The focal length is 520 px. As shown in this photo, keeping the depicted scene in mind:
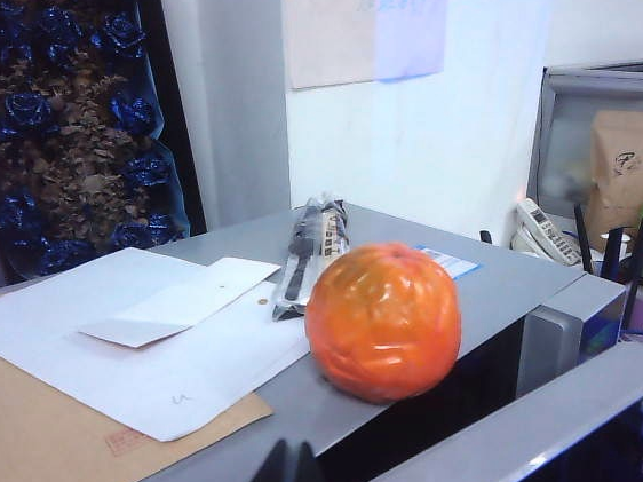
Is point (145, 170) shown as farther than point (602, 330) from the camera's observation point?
Yes

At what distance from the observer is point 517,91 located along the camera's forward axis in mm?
923

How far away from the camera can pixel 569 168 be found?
3.760 feet

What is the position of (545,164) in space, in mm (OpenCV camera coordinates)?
(520, -178, 1188)

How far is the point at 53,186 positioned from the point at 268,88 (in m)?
0.26

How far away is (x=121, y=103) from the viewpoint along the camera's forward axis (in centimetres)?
59.8

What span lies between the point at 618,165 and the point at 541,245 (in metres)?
0.20

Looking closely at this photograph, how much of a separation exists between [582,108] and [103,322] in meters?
1.08

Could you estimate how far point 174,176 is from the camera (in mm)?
613

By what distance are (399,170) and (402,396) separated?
570 mm

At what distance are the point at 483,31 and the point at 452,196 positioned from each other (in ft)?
0.87

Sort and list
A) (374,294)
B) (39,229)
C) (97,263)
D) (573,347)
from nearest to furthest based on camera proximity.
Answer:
1. (374,294)
2. (573,347)
3. (97,263)
4. (39,229)

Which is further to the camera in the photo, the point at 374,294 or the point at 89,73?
the point at 89,73

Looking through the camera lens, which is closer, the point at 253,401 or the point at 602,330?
the point at 253,401

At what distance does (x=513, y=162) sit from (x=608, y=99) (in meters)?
0.27

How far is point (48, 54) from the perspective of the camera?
549 mm

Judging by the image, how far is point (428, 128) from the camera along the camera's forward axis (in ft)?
2.61

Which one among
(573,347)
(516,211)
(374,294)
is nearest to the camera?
(374,294)

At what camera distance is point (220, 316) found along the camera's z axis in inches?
13.52

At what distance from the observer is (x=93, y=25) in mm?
568

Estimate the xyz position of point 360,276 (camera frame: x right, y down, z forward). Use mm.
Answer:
(18, 16, 239)

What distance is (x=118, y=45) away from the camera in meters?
0.58

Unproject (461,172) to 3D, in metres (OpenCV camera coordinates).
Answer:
(0.241, -0.118, 0.884)
